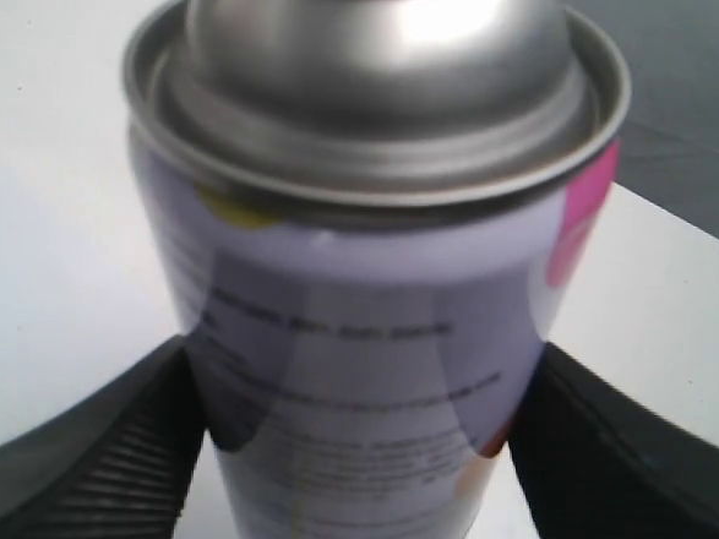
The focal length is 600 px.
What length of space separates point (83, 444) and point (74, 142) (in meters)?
0.330

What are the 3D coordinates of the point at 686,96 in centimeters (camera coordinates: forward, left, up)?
(64.6, -34.7, 18.5)

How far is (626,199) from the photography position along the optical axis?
42.4 centimetres

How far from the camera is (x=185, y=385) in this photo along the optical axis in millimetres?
114

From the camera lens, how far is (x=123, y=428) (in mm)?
89

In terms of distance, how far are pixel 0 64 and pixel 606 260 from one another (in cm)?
41.5

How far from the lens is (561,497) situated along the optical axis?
10.4 cm

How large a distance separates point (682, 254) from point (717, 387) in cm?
9.3

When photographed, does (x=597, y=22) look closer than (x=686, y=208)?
Yes

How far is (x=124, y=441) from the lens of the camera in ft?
0.293

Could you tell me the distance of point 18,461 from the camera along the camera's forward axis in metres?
0.078

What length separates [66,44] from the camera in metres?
0.412

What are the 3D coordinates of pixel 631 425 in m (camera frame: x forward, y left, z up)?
(0.089, -0.039, -0.022)

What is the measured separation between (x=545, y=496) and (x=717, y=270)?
0.356 meters

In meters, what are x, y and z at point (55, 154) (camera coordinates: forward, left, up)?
(0.358, 0.182, 0.069)

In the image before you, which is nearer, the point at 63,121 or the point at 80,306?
the point at 80,306

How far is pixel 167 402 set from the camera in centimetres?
10.6

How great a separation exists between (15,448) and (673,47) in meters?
0.692

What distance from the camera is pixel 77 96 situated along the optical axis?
0.388 m

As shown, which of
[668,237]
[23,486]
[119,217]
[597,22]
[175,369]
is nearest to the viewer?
[23,486]

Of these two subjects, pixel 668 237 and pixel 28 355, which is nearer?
pixel 28 355

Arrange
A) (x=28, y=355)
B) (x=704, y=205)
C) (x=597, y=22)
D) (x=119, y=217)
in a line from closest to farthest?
1. (x=28, y=355)
2. (x=119, y=217)
3. (x=597, y=22)
4. (x=704, y=205)
